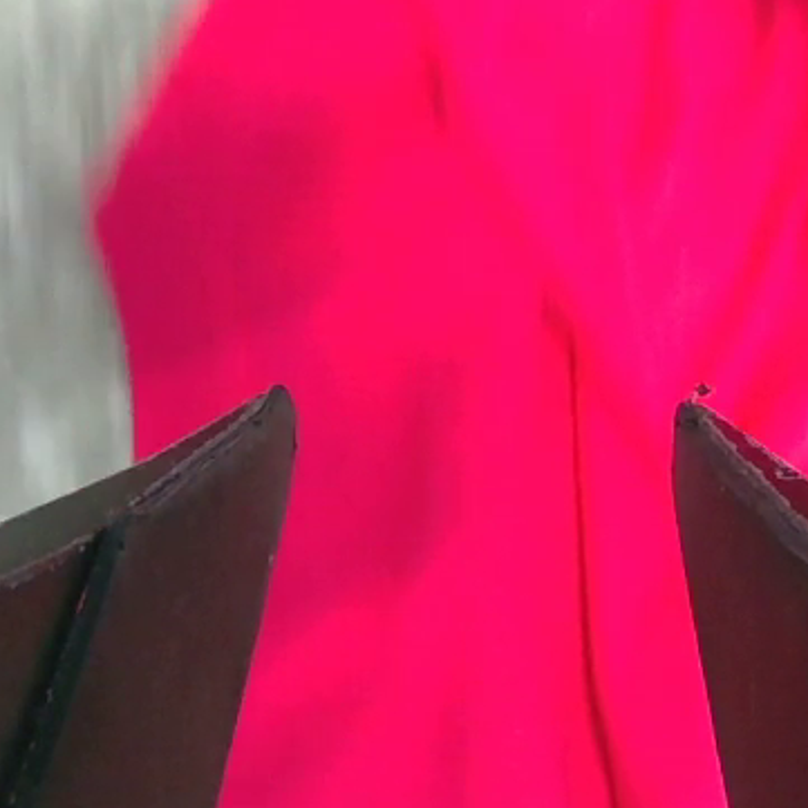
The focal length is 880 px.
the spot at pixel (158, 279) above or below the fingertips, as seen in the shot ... above
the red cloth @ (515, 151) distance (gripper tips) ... 0.137 m
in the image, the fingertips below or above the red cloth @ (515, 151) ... below
